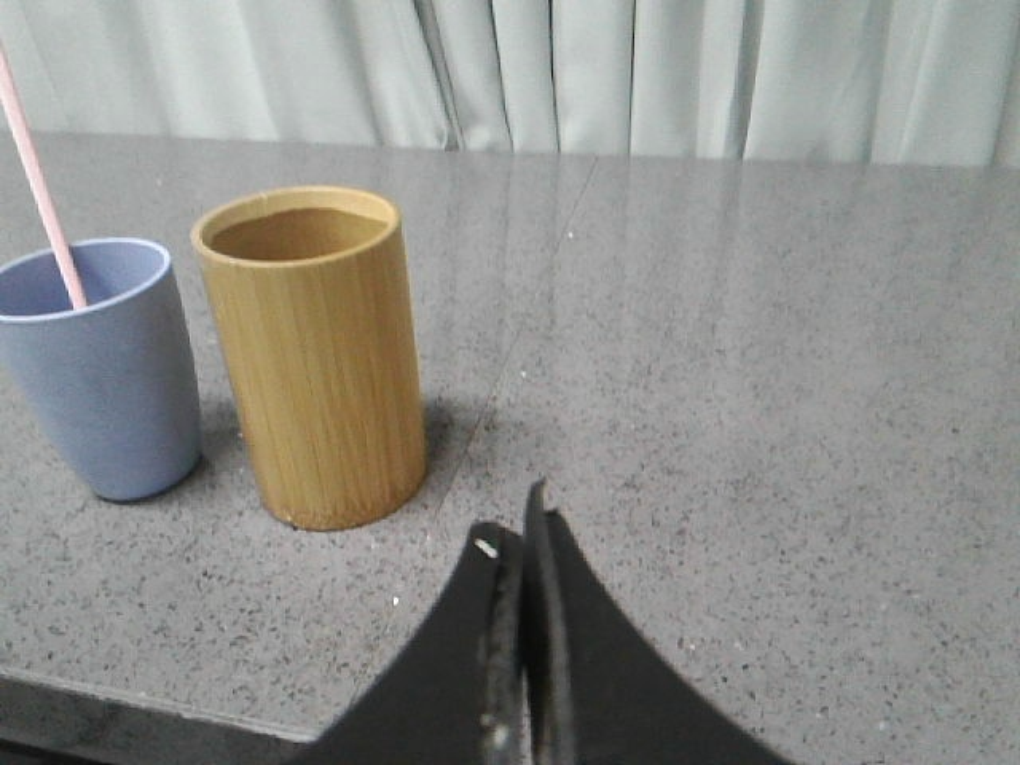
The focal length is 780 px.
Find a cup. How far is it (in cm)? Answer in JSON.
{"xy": [303, 263], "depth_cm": 28.6}
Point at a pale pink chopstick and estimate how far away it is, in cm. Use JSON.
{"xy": [29, 155], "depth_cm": 35.3}
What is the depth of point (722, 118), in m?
0.74
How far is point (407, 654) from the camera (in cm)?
7.9
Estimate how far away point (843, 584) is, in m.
0.31
